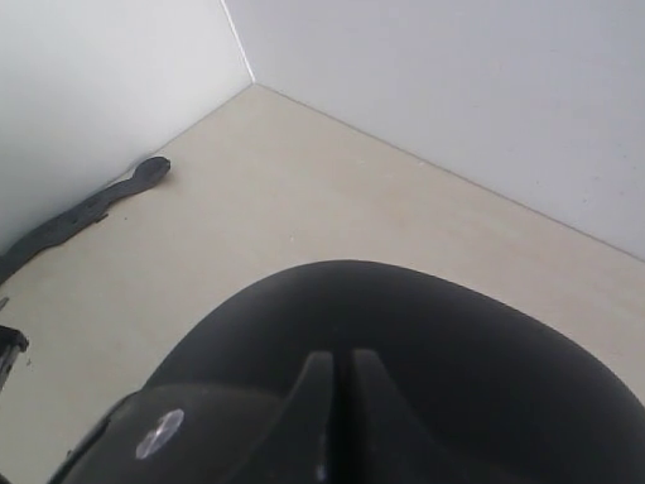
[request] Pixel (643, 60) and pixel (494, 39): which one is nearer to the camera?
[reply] Pixel (643, 60)
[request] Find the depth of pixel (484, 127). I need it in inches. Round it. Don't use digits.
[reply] Twenty-four inches
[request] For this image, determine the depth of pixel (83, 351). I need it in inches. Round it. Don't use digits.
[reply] Twenty-seven inches
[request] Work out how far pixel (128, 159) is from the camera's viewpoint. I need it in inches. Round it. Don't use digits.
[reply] Thirty-five inches
